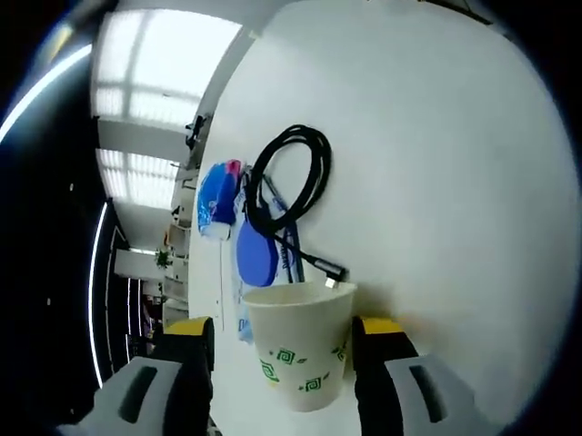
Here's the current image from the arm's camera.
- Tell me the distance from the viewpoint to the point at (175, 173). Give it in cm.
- About 304.7 cm from the camera.
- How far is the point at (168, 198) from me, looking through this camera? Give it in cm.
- It's roughly 367.7 cm from the lens.
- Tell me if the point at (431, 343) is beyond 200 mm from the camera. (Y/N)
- N
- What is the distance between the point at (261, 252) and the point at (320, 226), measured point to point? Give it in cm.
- approx 8.1 cm
